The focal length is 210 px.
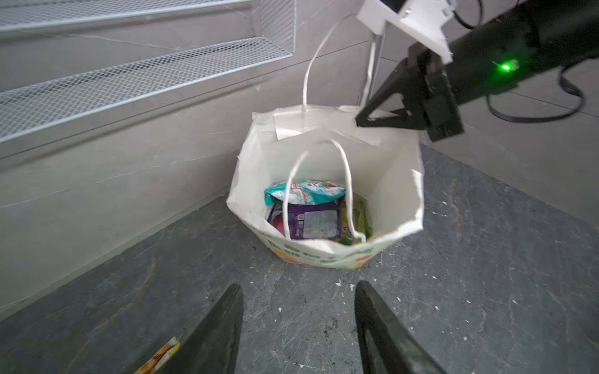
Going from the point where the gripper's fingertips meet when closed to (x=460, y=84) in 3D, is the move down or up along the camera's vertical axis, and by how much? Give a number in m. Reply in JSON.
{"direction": "up", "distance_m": 0.130}

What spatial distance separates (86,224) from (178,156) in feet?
0.65

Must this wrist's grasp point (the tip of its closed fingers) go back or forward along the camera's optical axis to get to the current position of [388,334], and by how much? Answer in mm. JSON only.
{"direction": "back", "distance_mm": 30}

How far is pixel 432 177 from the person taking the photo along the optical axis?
1.877 ft

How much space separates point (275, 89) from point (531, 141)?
0.67 meters

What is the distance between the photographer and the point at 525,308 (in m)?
0.35

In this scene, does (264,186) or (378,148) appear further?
(264,186)

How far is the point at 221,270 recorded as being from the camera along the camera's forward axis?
403 mm

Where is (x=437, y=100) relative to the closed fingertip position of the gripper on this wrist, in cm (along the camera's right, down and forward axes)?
(12.3, -11.4, 9.2)

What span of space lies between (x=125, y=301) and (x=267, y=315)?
25.1 centimetres

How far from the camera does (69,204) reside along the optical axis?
363mm

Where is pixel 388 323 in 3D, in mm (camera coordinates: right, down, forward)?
(29, 45, 68)

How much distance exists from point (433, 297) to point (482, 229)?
211mm

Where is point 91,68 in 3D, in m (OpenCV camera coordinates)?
(-0.301, -0.146, 0.303)

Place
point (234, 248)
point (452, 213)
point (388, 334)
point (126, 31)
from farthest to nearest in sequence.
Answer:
point (452, 213) > point (234, 248) > point (126, 31) > point (388, 334)

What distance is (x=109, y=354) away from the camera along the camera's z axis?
0.32 metres

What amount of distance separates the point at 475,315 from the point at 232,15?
65.3 cm

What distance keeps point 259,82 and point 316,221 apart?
0.33 metres

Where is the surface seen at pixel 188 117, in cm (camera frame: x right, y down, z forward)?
(-22.6, -11.2, 42.7)

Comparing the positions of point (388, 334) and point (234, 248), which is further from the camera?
point (234, 248)

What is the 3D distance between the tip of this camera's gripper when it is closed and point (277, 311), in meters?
0.31

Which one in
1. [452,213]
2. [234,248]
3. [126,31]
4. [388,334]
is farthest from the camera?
[452,213]

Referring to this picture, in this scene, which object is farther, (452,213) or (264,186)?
(452,213)

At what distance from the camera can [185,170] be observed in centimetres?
47.5

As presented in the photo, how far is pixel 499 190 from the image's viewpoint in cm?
53.7

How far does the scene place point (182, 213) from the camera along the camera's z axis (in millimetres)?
498

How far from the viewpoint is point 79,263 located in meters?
0.41
